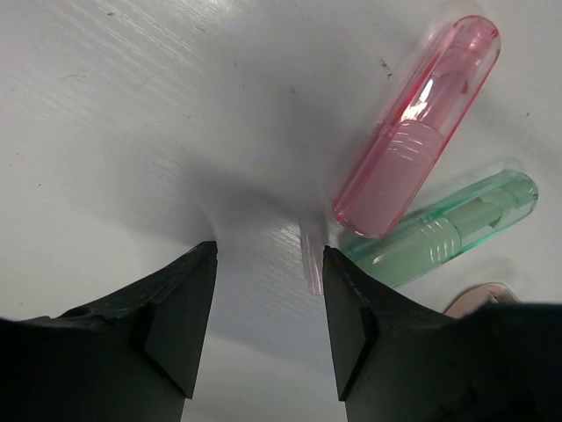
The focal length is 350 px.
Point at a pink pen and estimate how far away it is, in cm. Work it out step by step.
Pixel: (413, 135)
Opposite edges: (390, 108), (447, 142)
Size in the image = sqrt((447 - 390)**2 + (142 - 108)**2) = 66 px
Actual size ~ 2.5 cm
Depth = focal length * actual size / size in the image = 350 * 2.5 / 66 = 13.3 cm
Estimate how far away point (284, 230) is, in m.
0.150
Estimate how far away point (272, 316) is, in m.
0.173
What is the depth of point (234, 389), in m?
0.198
